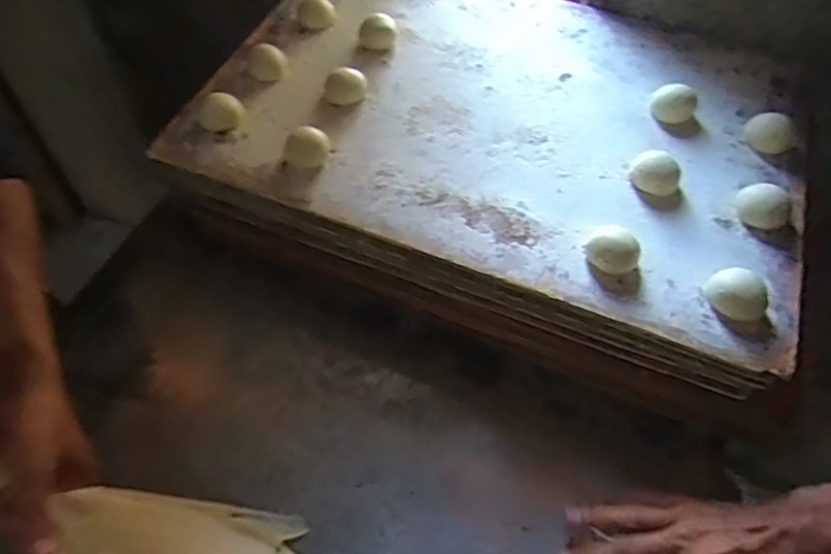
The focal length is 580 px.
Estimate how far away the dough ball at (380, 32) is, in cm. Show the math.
Opposite edges: (358, 32), (397, 32)
Real span ≈ 4.4 cm
Span in the image = 397 - 358 = 39 px
Distance = focal length · real span / span in the image = 580 · 4.4 / 39 = 65.4 cm
